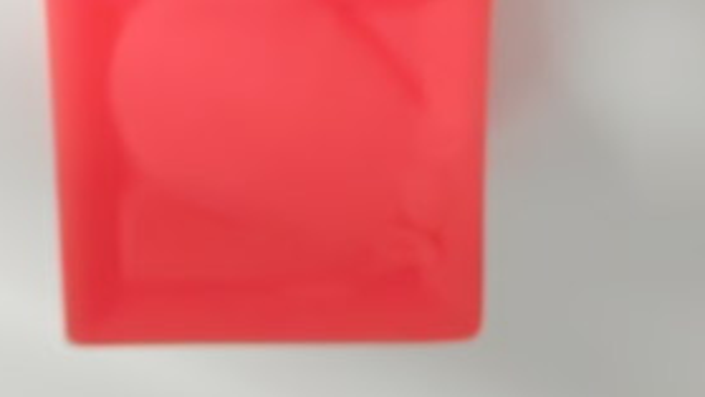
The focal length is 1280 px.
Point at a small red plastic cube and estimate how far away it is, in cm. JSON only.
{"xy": [274, 36], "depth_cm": 15.4}
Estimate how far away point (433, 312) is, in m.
0.16
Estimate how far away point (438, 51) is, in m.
0.15
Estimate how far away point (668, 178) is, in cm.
21.4
